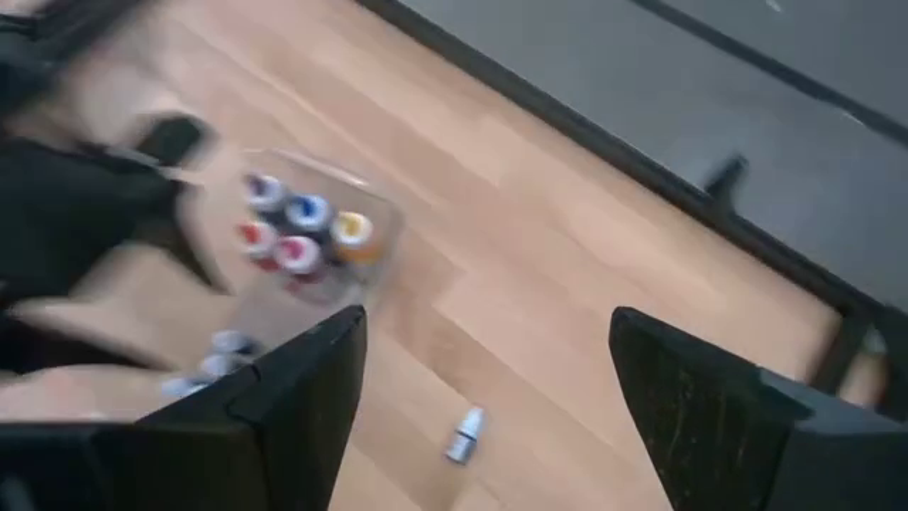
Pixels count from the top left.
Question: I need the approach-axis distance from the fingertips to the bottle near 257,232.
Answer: Around 24.9 cm forward.

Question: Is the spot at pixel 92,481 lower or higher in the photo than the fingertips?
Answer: In the photo, the spot at pixel 92,481 appears lower than the fingertips.

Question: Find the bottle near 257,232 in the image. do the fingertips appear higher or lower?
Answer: In the image, the fingertips appear lower than the bottle near 257,232.

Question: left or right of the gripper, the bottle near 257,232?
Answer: From what I can see, left.

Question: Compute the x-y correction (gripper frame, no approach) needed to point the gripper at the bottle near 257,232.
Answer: Move 16.6 cm left and 5.7 cm down.

